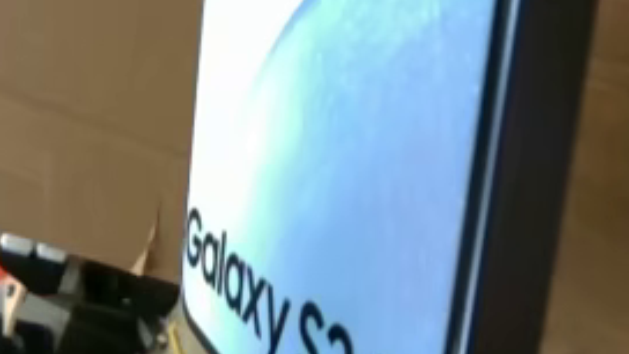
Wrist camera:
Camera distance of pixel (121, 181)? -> 0.837m
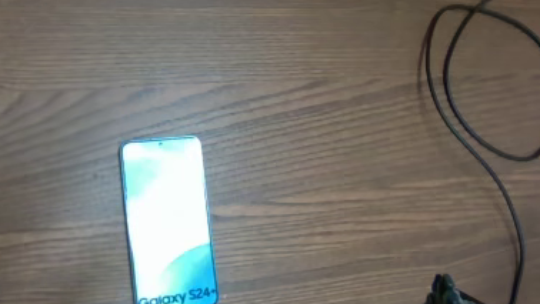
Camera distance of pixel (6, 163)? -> 0.376m
